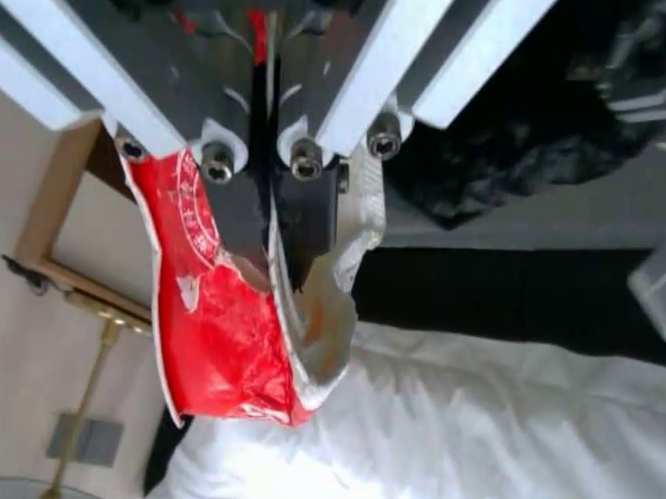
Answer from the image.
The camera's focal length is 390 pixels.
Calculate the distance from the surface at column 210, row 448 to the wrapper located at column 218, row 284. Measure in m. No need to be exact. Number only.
1.04
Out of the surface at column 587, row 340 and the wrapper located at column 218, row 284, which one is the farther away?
surface at column 587, row 340
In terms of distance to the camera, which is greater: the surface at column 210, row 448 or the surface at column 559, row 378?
surface at column 210, row 448
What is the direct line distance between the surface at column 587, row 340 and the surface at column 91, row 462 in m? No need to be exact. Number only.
1.21
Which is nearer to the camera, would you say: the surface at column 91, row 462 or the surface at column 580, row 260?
surface at column 580, row 260
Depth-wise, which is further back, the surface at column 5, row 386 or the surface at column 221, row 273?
surface at column 5, row 386
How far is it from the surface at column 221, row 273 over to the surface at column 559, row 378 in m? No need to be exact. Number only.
0.49
